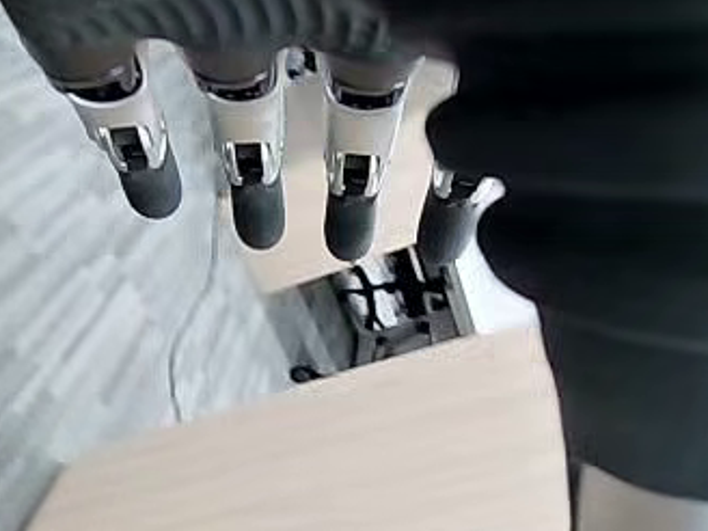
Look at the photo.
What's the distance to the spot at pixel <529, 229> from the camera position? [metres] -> 0.065 metres
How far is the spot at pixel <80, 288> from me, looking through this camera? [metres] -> 1.239 metres
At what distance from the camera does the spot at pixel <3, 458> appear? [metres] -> 0.906 metres
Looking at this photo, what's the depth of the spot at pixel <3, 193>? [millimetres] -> 1144 millimetres
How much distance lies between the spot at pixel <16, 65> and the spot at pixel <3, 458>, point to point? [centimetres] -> 77.7 centimetres
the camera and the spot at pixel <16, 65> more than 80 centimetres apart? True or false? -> true
